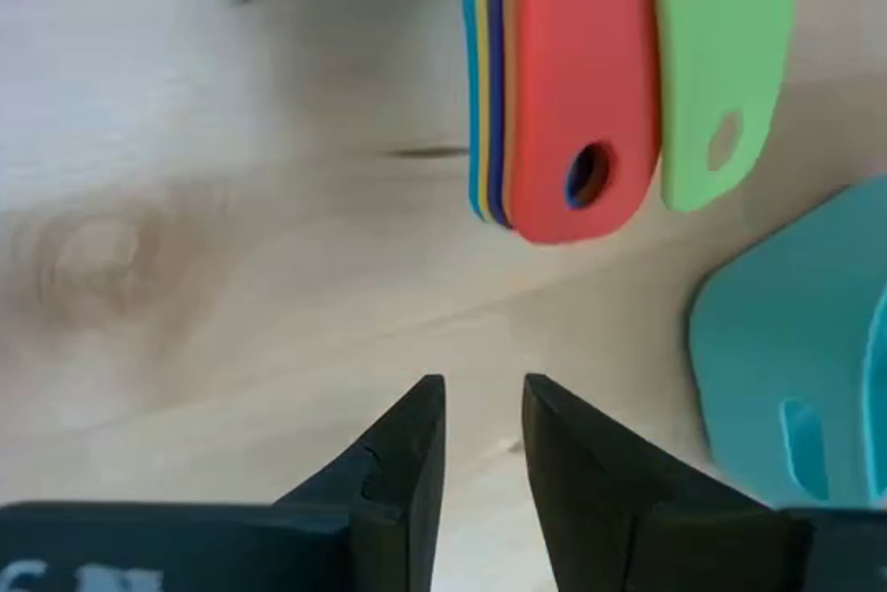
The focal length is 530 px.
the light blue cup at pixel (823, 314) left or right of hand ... right
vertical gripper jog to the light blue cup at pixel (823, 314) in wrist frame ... up 5 mm
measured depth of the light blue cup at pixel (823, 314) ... 139 mm
